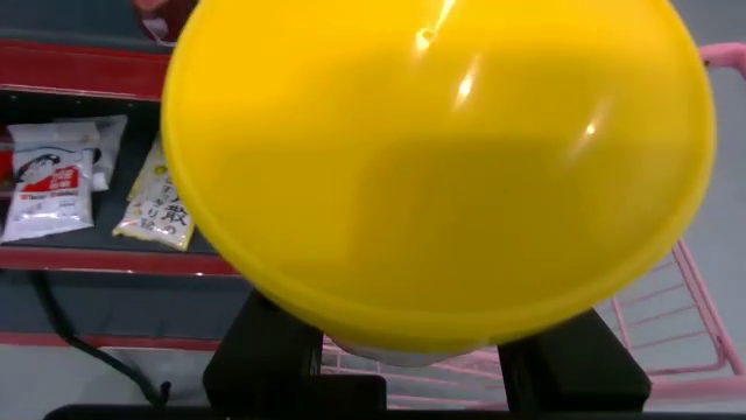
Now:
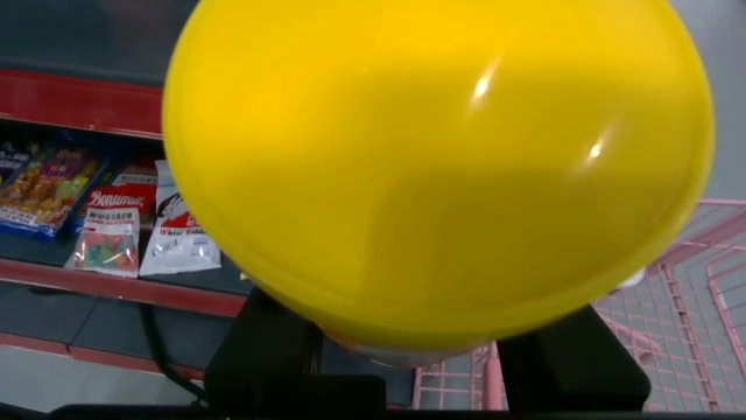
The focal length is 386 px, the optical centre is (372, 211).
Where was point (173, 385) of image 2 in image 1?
[86, 357]
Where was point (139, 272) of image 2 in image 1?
[3, 239]
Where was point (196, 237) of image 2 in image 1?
[62, 199]
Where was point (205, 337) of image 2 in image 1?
[109, 304]
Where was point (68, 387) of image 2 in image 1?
out of view
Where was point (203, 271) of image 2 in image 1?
[73, 231]
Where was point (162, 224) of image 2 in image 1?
[22, 189]
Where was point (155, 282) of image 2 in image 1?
[23, 247]
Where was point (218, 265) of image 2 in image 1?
[89, 224]
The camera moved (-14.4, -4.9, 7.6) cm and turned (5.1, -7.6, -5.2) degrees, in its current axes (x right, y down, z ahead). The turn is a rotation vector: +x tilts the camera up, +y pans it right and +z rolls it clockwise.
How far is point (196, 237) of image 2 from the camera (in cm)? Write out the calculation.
Match in image 1: (62, 199)
Lens distortion: small
Without the rotation = (62, 199) rotated by (-5.1, 7.6, 5.2) degrees = (140, 210)
Parallax in x = 140 - 196 = -56 px
Pixels from centre = 140 - 372 = -232 px
Depth = (focal length · move right - pixels from centre · move ahead) / parallax = (386 · (-14.4) - (-232) · 7.6) / (-56) = (-5558.4 - (-1763.2)) / (-56) = -3795.2 / (-56) = 67.8 cm
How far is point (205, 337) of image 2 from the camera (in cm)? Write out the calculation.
Match in image 1: (109, 304)
Lens distortion: small
Without the rotation = (109, 304) rotated by (-5.1, 7.6, 5.2) degrees = (165, 312)
Parallax in x = 165 - 205 = -40 px
Pixels from centre = 165 - 372 = -207 px
Depth = (focal length · move right - pixels from centre · move ahead) / parallax = (386 · (-14.4) - (-207) · 7.6) / (-40) = (-5558.4 - (-1573.2)) / (-40) = -3985.2 / (-40) = 99.6 cm
